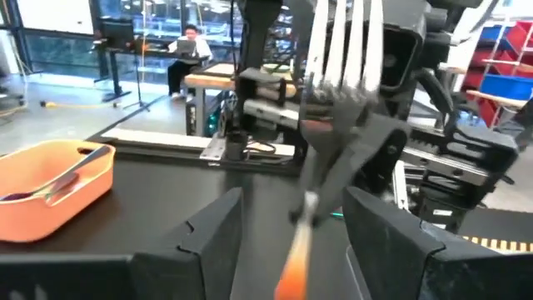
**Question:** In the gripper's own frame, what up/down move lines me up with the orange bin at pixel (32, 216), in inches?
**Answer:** down by 6.0 in

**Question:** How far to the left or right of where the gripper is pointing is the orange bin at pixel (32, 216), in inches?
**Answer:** left by 13.3 in

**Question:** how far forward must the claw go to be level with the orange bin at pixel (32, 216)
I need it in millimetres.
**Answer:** about 217 mm

